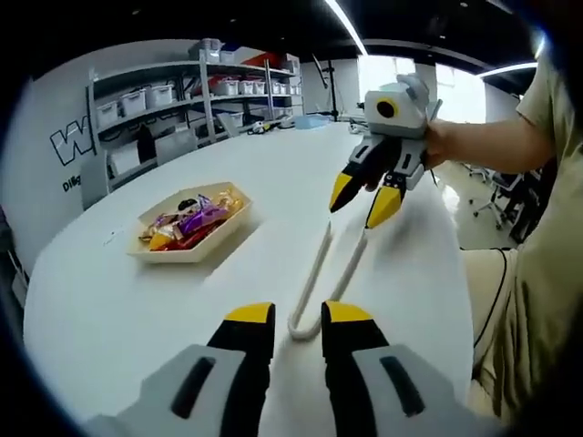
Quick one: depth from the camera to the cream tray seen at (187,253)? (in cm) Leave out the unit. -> 17.6
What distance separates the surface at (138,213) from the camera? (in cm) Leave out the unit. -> 34.5
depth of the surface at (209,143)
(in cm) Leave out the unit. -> 214.4
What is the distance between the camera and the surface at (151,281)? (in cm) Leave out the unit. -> 17.7
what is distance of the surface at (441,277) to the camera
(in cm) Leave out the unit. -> 15.1
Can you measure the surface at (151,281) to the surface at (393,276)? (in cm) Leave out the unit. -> 27.4
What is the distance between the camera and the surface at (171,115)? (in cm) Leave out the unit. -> 194.1
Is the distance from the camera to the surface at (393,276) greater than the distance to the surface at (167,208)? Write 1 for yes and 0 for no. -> 0
